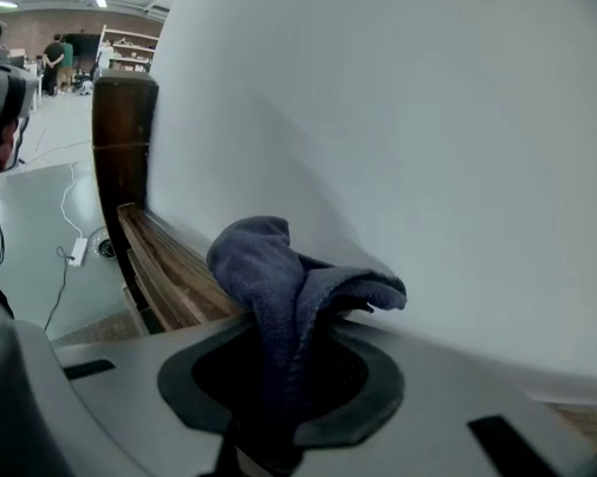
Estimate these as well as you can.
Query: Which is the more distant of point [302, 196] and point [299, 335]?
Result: Point [302, 196] is farther.
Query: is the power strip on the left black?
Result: No, it's white.
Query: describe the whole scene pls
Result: A grey gripper with a dark opening has a crumpled dark blue cloth at it, in front of a big plain white surface. On the left there's a brown wooden structure and a grey-green surface with cables and a white power strip. Far back, people stand near white shelves in a bright room, and part of someone wearing a headset shows at the left edge.
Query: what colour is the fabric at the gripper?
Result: Dark blue
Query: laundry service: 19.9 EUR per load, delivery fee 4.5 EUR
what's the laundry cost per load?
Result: 19.9 EUR
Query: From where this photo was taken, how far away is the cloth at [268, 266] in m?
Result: The depth is 0.103 meters.
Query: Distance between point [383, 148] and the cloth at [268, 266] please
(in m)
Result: Straight line: 0.105 meters.
